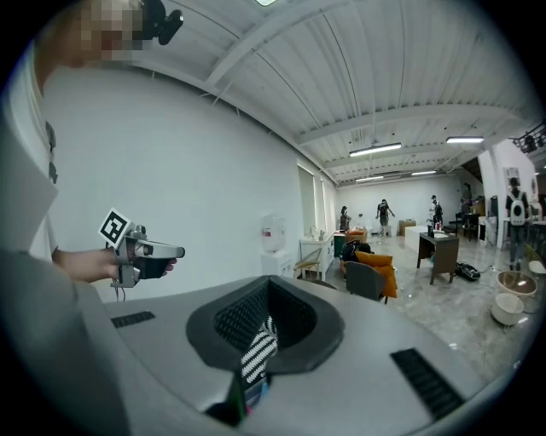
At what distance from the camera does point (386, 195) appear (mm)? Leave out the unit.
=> 4234
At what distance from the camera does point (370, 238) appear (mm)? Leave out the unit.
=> 4332
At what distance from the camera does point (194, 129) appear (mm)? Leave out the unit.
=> 1062
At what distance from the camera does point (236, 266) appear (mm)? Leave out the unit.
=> 1340
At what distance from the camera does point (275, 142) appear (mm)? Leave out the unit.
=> 2246
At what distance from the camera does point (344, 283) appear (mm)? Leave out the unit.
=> 2058
